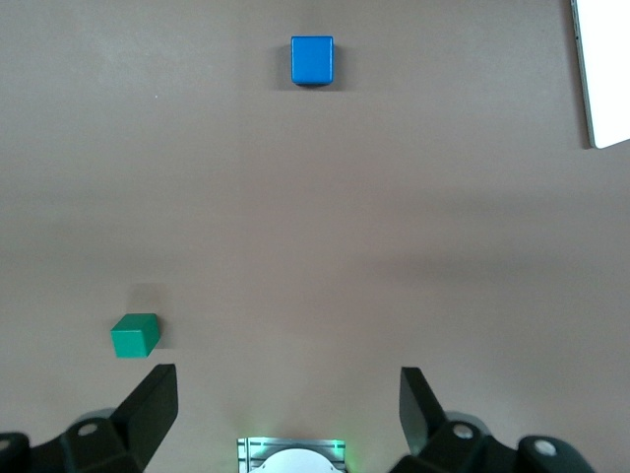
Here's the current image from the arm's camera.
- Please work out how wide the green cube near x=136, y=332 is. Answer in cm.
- 7.0cm
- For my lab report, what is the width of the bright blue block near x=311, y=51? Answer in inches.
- 1.9in
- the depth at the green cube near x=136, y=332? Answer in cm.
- 56.4cm
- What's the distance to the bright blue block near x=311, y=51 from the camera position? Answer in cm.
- 44.0cm
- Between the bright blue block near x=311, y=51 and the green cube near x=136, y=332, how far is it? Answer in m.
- 0.460m
